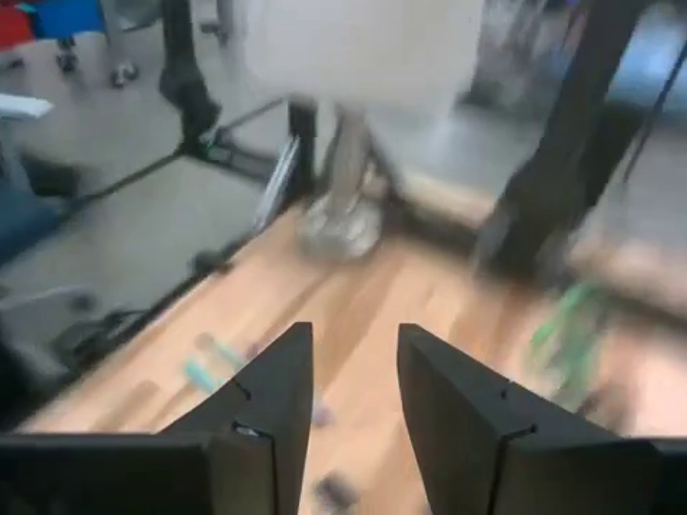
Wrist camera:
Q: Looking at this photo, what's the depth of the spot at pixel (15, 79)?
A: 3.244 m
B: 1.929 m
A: A
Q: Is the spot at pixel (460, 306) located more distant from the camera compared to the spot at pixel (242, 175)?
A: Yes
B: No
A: B
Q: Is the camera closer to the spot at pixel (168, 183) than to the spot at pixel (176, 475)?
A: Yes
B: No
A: B
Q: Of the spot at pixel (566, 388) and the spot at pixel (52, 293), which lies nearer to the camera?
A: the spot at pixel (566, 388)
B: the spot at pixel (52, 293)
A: A
